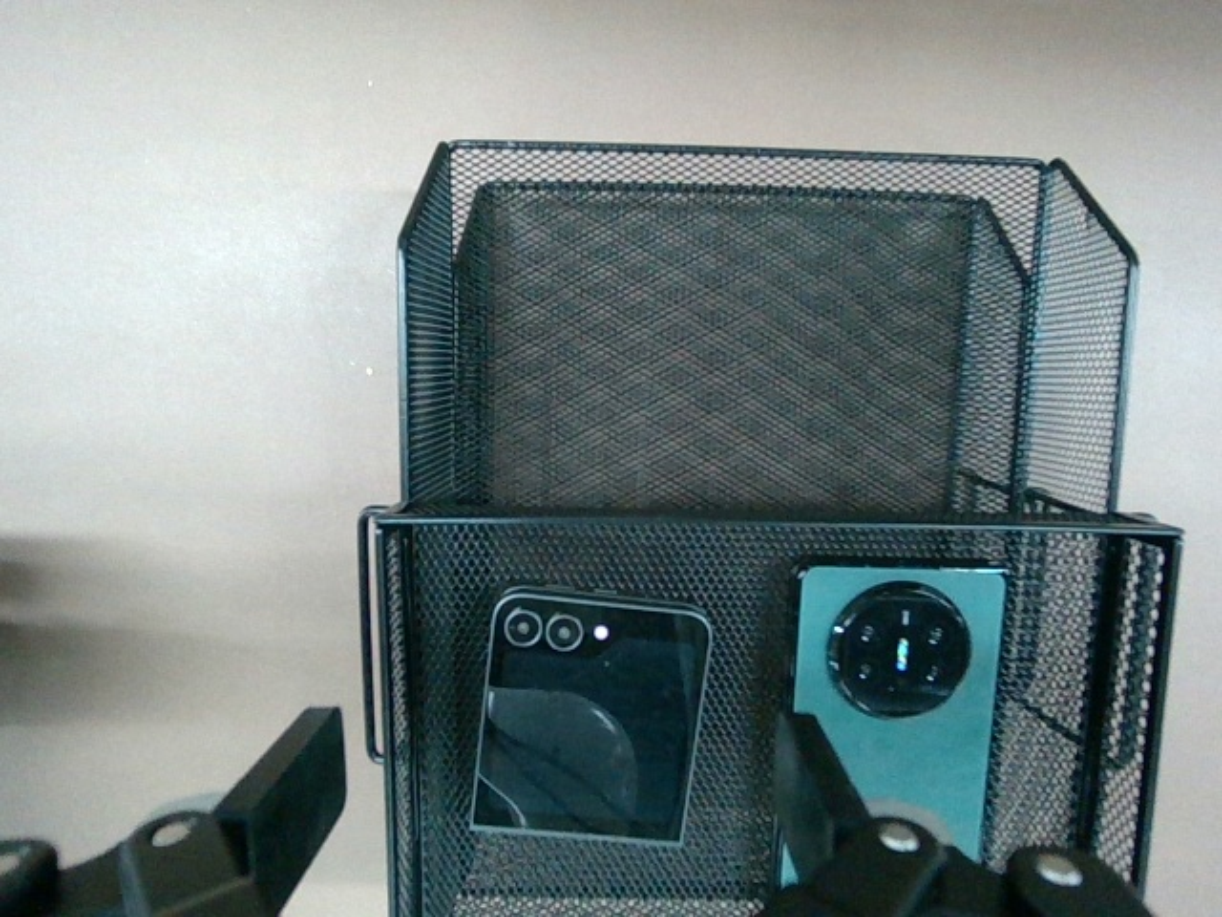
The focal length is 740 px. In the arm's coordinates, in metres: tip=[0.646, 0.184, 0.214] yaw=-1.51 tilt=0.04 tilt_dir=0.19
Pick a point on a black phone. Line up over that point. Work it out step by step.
Black phone: pixel (596, 673)
Spot straight below the gripper: (581, 628)
Error right in the picture: about 0.005 m
Error up in the picture: about -0.015 m
Picture right, in the arm's axes = (cos(yaw), sin(yaw)) = (cos(-1.51), sin(-1.51)) = (0.061, -0.998)
Picture up, in the arm's axes = (-sin(yaw), cos(yaw)) = (0.998, 0.061)
Move = error right * picture right + error up * picture up = 0.005 * (0.061, -0.998) + (-0.015) * (0.998, 0.061) = (-0.015, -0.006) m
Goal = tip + move = (0.646, 0.184) + (-0.015, -0.006) = (0.631, 0.178) m
Distance to move = sqrt((-0.015)^2 + (-0.006)^2) = 0.016 m
Lined up before the move (within 0.02 m)? 0.016 < 0.02, so yes
